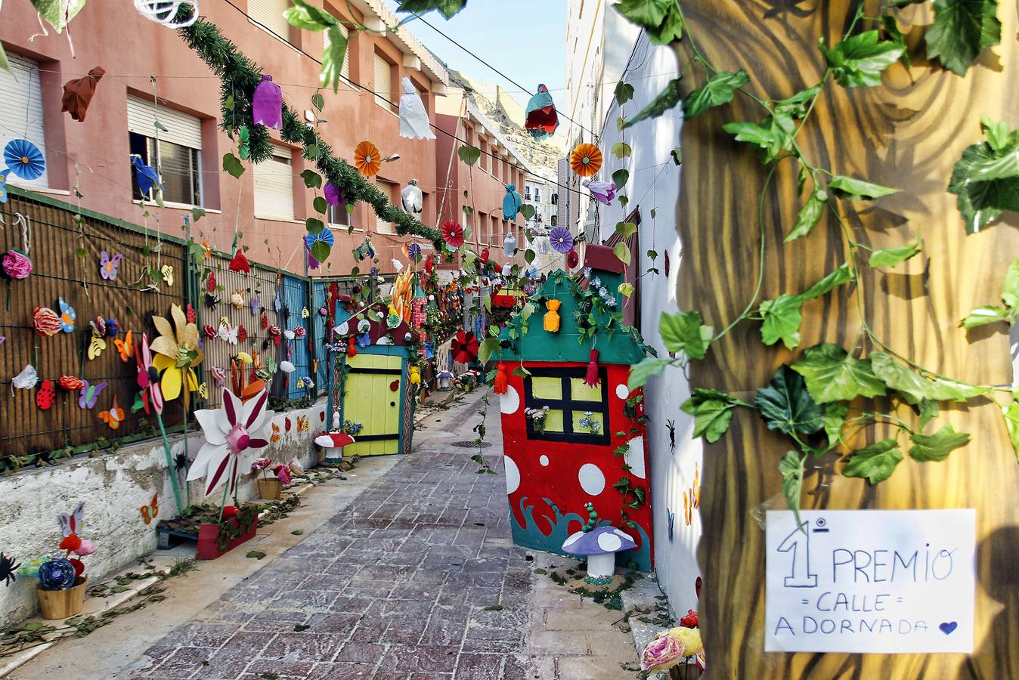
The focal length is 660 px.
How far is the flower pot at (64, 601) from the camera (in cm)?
452.7
